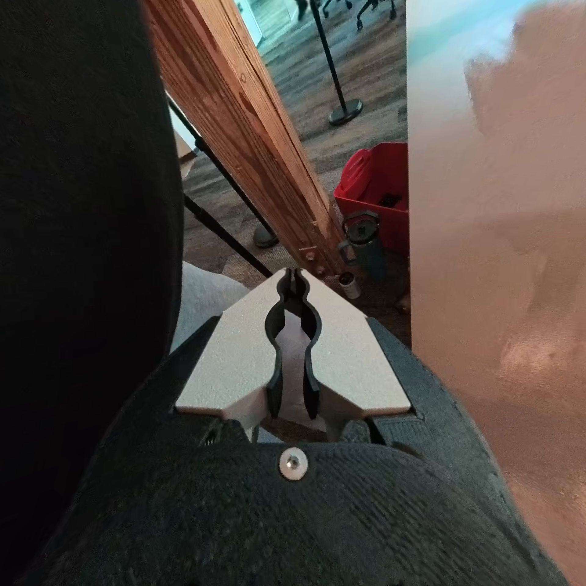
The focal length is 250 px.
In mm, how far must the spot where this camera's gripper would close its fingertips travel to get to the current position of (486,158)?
173

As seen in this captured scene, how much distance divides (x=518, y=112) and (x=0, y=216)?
1.036ft

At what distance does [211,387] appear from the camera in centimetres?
6.9

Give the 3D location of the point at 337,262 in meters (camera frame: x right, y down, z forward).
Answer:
(0.185, -0.126, 1.034)

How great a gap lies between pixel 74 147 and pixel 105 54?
0.127 feet

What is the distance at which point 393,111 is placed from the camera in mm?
1517

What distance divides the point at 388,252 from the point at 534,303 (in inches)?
37.76

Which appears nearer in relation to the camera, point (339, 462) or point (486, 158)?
point (339, 462)

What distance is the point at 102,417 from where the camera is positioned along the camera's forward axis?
0.125 meters

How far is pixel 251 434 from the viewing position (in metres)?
0.082

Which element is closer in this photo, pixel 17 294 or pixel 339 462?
pixel 339 462

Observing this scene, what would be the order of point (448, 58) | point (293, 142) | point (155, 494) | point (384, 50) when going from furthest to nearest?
point (384, 50) → point (293, 142) → point (448, 58) → point (155, 494)

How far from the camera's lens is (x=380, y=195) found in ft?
3.842

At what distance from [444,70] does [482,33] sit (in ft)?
0.188

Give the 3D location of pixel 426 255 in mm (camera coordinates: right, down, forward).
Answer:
(92, -26, 170)

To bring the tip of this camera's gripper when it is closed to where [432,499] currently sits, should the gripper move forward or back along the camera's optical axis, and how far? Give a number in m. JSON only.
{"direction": "back", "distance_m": 0.108}

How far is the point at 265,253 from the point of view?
1424 mm

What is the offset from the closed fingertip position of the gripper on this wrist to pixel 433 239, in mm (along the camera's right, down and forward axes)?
(100, -23, 21)

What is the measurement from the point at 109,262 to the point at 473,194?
0.754 ft

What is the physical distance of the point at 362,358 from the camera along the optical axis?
0.078m

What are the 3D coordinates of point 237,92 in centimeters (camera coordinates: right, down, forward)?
(-12.2, -44.3, 54.3)

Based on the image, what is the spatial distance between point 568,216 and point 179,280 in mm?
236

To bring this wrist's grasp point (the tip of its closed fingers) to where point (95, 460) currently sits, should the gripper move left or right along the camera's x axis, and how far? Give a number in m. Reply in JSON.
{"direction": "left", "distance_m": 0.043}

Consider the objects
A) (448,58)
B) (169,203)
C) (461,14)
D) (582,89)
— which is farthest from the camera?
(461,14)

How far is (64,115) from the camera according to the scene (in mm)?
89

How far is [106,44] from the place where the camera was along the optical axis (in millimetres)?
95

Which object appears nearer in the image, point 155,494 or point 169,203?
point 155,494
